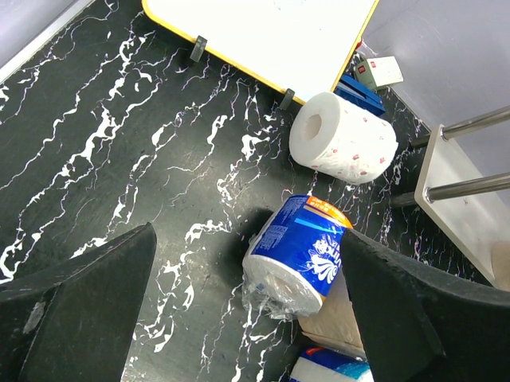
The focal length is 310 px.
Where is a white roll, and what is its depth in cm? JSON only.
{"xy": [339, 139], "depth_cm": 40.4}
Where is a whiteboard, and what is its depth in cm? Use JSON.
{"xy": [295, 44], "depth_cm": 44.4}
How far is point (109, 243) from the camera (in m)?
0.115
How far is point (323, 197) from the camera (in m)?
0.503
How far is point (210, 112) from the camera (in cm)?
42.3
